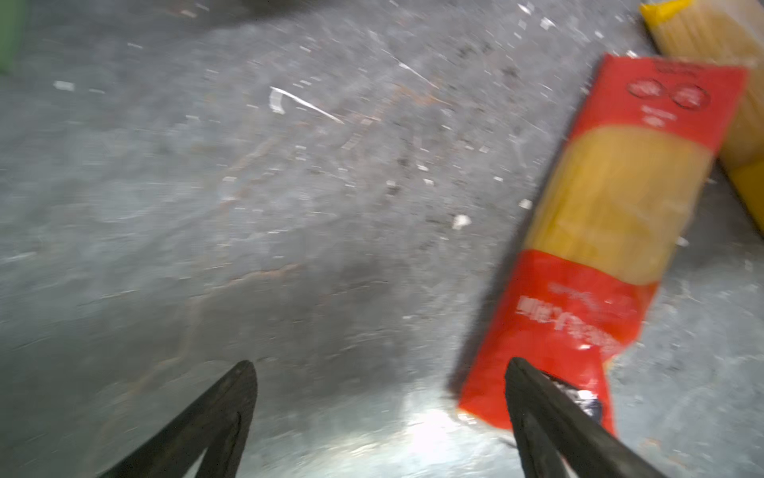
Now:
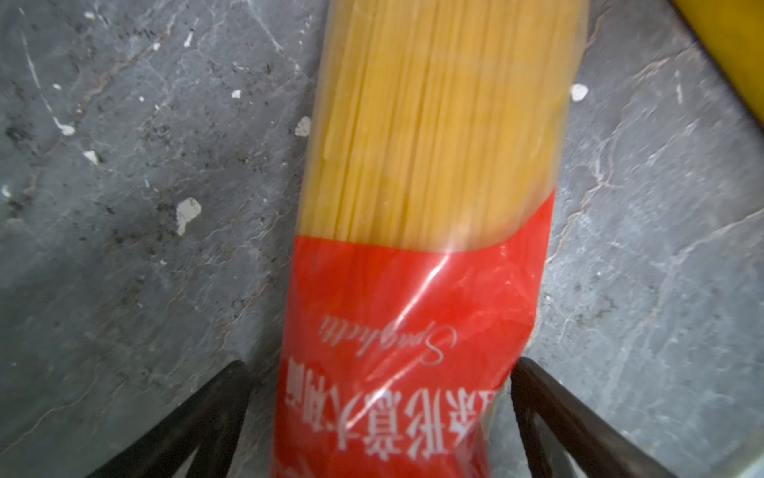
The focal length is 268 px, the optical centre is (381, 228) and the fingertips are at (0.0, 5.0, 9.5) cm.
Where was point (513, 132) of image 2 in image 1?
[644, 245]
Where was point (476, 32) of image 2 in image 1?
[635, 199]
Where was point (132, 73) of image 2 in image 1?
[455, 154]
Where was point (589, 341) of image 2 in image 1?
[662, 381]
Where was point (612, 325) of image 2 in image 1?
[679, 379]
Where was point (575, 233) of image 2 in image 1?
[663, 314]
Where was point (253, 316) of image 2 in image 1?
[477, 280]
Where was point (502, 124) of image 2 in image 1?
[644, 239]
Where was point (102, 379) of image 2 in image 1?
[402, 277]
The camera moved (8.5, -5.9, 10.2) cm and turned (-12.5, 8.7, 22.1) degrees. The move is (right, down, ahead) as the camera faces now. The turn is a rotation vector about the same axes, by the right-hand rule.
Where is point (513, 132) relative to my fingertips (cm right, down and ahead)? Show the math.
Same point in image 1: (644, 245)
Lens distortion: small, but non-square pixels can throw off triangulation
Depth: about 7.7 cm
Right of the camera: about 3.8 cm
Down from the camera: about -2.6 cm
From the fingertips = (right, down, depth) - fingertips = (3.8, -2.6, 7.7) - (0.0, 5.0, 9.5) = (3.8, -7.6, -1.8) cm
If I closed now, would that point be between the fingertips? no
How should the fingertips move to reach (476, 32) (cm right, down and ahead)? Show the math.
Same point in image 1: (635, 199)
Lens distortion: small, but non-square pixels can throw off triangulation
Depth: about 7.6 cm
Right of the camera: about 2.7 cm
Down from the camera: about -5.2 cm
From the fingertips = (right, down, depth) - fingertips = (2.7, -5.2, 7.6) - (0.0, 5.0, 9.5) = (2.7, -10.2, -1.9) cm
If I closed now, would that point be between the fingertips? no
